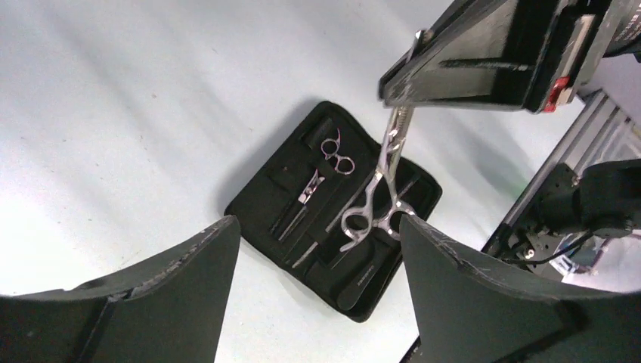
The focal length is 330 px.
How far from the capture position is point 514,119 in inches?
21.77

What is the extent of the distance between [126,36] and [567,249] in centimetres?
68.6

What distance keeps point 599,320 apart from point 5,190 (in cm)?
48.3

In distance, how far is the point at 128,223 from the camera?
0.36 meters

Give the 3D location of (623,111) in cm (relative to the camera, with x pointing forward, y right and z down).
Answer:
(62.1, 58.0, -13.6)

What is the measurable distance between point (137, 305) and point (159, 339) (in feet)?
0.05

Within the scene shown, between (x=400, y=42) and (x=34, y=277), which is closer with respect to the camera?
(x=34, y=277)

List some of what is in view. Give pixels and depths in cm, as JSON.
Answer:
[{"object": "straight black comb", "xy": [365, 279], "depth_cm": 38.8}, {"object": "open black zip case", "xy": [260, 198], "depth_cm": 39.8}]

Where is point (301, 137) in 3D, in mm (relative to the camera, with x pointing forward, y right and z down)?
(431, -29, -59)

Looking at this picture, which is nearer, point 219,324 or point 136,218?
point 219,324

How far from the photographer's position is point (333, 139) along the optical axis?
17.48 inches

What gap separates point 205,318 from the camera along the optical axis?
10.4cm

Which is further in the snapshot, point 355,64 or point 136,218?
point 355,64

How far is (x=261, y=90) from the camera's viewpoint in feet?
1.48

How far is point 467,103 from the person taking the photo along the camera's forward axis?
18.6 centimetres

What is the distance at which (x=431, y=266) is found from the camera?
10.5cm

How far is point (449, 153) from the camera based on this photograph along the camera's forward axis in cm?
49.9

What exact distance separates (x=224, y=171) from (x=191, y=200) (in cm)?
5.3
